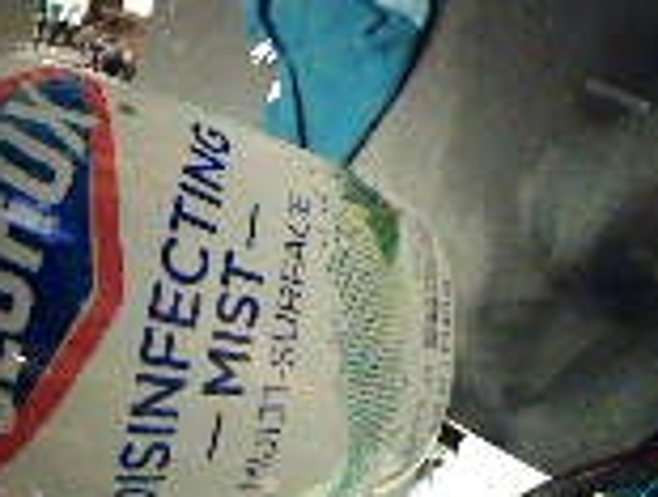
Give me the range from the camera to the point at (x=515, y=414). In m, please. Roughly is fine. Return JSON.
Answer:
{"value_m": 0.24}
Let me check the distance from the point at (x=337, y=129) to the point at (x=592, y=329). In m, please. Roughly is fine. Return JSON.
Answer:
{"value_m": 0.29}
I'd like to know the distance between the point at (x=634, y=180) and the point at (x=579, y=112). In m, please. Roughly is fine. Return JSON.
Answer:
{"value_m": 0.07}
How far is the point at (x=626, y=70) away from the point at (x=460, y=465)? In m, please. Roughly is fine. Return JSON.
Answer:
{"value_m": 0.52}
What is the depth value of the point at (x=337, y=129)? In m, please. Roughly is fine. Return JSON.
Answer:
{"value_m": 0.31}
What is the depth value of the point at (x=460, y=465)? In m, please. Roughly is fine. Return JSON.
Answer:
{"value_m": 0.40}
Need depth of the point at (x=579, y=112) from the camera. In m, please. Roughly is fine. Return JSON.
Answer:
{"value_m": 0.18}
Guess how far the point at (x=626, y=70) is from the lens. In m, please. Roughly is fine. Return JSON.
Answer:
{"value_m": 0.15}
